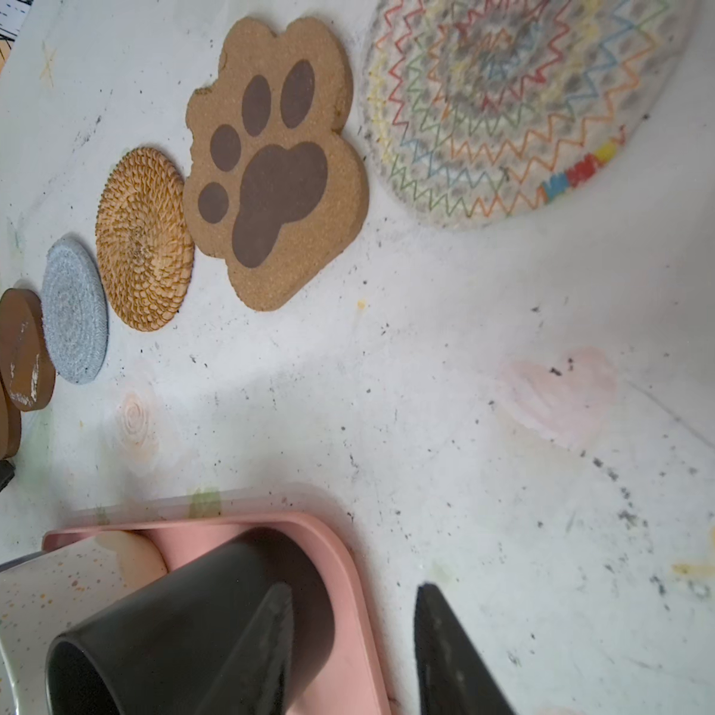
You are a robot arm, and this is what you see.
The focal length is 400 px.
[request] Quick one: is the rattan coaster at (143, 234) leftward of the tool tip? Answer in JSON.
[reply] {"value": true}
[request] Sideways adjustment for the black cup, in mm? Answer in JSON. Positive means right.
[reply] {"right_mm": -71}
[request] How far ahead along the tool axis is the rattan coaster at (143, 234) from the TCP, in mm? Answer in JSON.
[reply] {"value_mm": 209}
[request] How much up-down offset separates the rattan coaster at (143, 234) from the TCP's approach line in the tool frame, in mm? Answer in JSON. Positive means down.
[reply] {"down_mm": -49}
